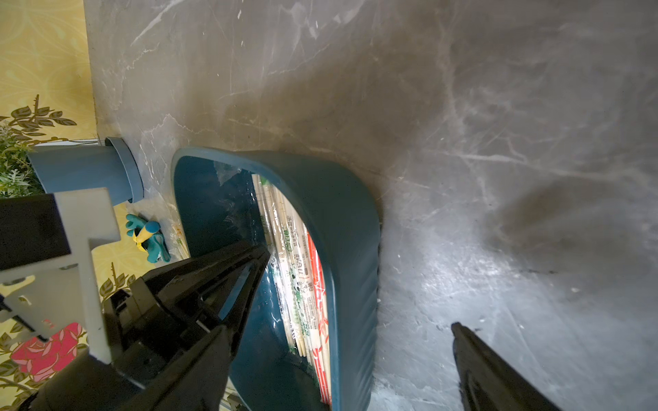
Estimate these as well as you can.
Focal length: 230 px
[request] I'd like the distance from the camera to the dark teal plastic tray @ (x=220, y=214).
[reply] 21.9 cm
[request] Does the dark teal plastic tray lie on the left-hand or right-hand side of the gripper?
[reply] Left
